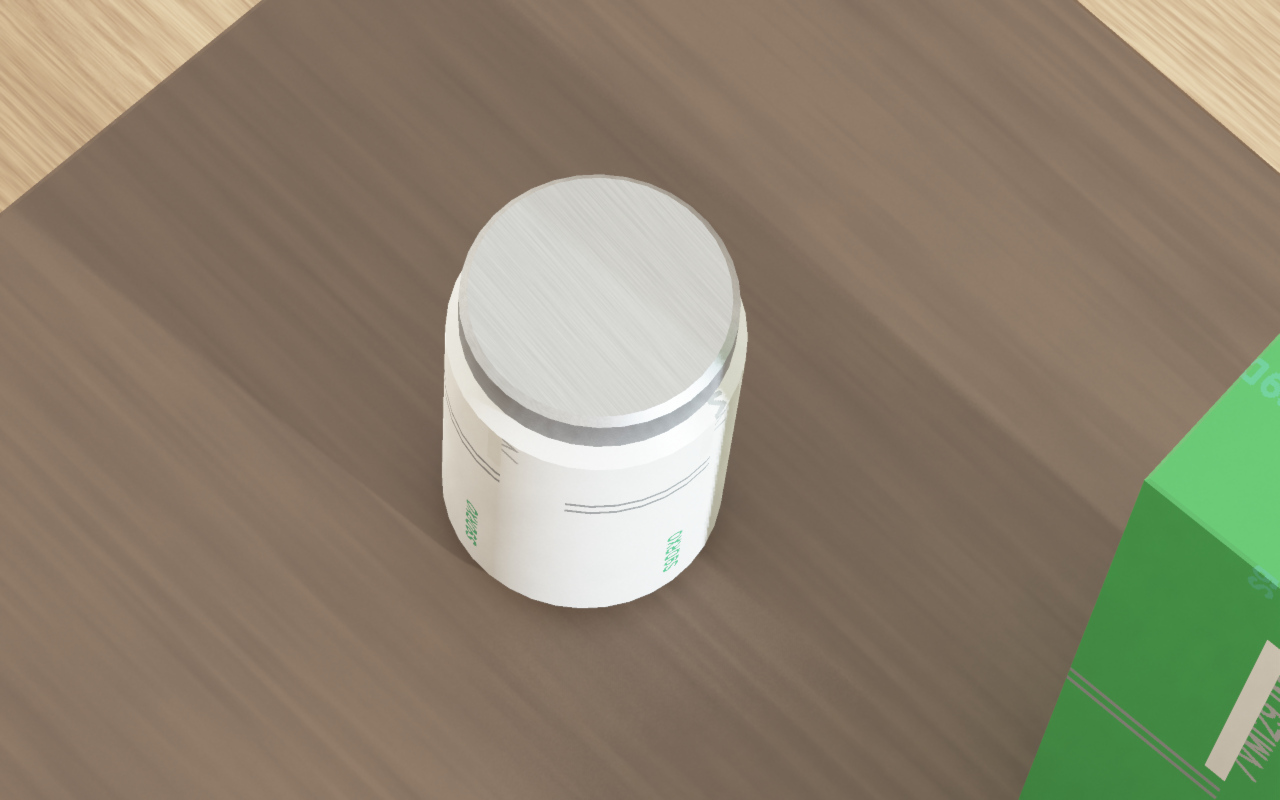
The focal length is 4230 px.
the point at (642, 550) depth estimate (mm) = 1069
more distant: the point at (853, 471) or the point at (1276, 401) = point at (853, 471)
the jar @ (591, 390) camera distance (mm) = 1004
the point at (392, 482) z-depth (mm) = 1115
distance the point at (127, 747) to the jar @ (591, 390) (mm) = 168
